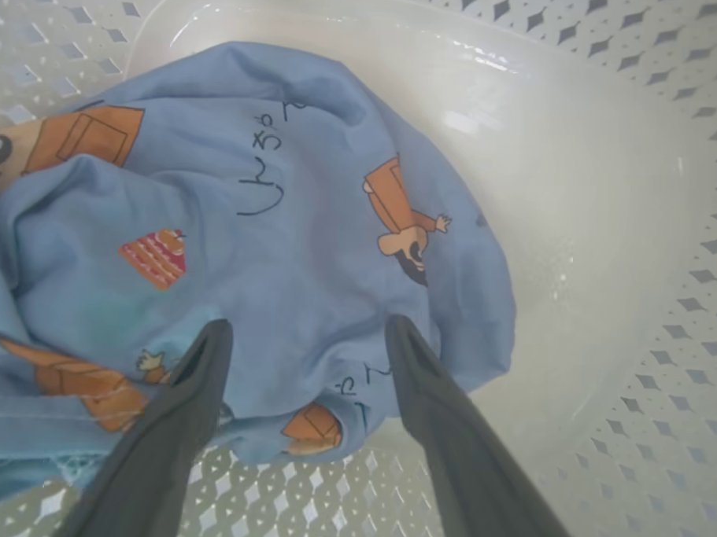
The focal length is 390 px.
When the spot at (301, 348) and the spot at (511, 211) are compared by camera distance, the farther is the spot at (511, 211).
Looking through the camera, the spot at (308, 371) is about 5.5 inches away.
In this image, the depth of the spot at (301, 413) is roughly 5.6 inches.
Along the camera's viewing axis, the spot at (282, 384) is 5.4 inches out.
